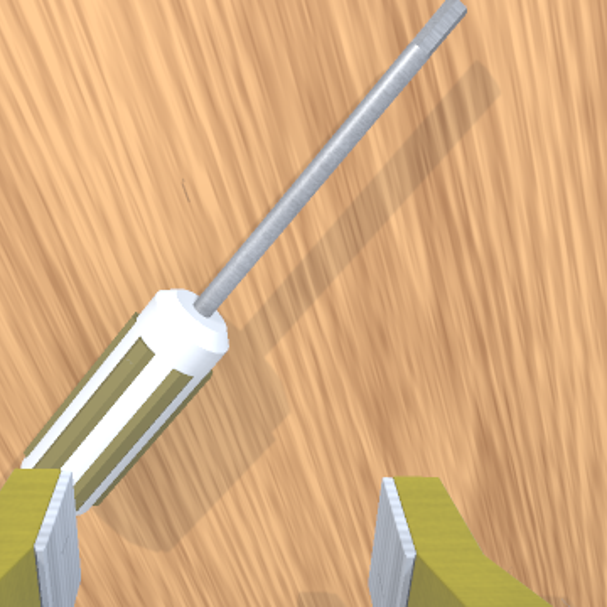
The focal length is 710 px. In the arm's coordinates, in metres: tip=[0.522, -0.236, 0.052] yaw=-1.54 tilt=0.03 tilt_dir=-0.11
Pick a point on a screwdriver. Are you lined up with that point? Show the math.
Screwdriver: pixel (191, 324)
Spot straight below the gripper: (229, 375)
Offset right in the image ≈ -0.008 m
Offset up in the image ≈ 0.020 m
Image right, in the arm's axes = (cos(yaw), sin(yaw)) = (cos(-1.54), sin(-1.54)) = (0.031, -1.000)
Image up, in the arm's axes = (-sin(yaw), cos(yaw)) = (1.000, 0.031)
Move = offset right * image right + offset up * image up = -0.008 * (0.031, -1.000) + 0.020 * (1.000, 0.031) = (0.020, 0.009) m
New position = tip + move = (0.522, -0.236) + (0.020, 0.009) = (0.542, -0.227) m
Distance to move = sqrt(0.020^2 + 0.009^2) = 0.022 m
Lined up (within 0.02 m)? 0.022 >= 0.02, so no
